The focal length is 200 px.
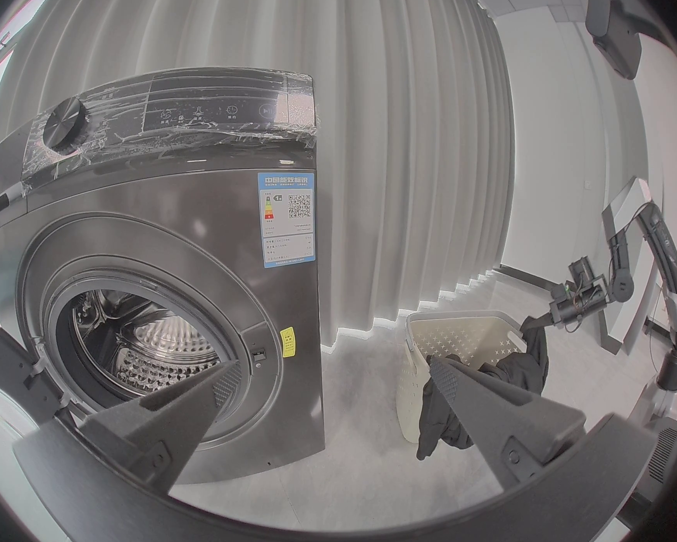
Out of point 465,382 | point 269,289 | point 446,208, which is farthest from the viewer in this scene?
point 446,208

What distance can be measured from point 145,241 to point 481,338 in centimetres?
88.9

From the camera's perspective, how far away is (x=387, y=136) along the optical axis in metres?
0.699

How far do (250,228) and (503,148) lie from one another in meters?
2.105

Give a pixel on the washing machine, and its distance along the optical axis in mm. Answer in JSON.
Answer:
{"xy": [193, 220], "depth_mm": 176}

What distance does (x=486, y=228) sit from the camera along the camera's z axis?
140.8 centimetres

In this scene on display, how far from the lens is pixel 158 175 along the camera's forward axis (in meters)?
0.142

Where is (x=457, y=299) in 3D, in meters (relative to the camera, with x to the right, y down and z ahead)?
(0.874, 0.213, 1.356)

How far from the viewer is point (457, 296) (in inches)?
55.03

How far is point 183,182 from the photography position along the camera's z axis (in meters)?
0.157

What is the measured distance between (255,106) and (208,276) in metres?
0.196

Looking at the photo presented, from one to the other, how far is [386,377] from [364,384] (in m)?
0.098

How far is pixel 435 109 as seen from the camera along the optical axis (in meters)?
0.776

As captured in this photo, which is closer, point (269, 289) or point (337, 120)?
point (269, 289)

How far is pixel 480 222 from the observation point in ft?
4.274

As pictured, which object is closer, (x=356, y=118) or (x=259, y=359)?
(x=259, y=359)

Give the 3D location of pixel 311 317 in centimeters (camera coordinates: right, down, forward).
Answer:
(-3.9, 6.9, 29.0)

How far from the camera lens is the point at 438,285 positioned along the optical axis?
4.098ft
